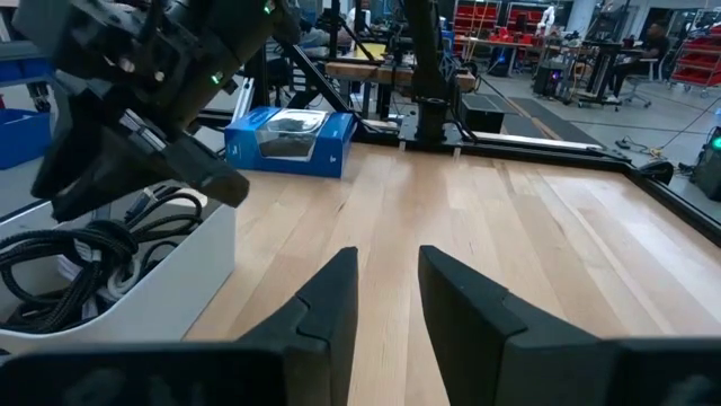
Tell which is farther away: the bin at (x=148, y=287) or the blue box at (x=291, y=142). -> The blue box.
Q: distance between the blue box at (x=291, y=142) and the spot at pixel (x=300, y=254)? -> 9.0 inches.
In this photo, does the spot at pixel (x=619, y=60) lie less than 300 inches from the point the shot was taken from? True or false? -> True.
Give the depth of the spot at pixel (x=300, y=254) relative to the camera. -> 15.4 inches.
Would you say the spot at pixel (x=63, y=59) is behind the spot at pixel (x=23, y=305), depth-wise, from the camera's view? True or false? -> False.
Tell which is farther away: the spot at pixel (x=429, y=311) or the spot at pixel (x=352, y=240). -> The spot at pixel (x=352, y=240).
What's the distance to the spot at pixel (x=389, y=53) from the camera position? -> 82.1 inches.
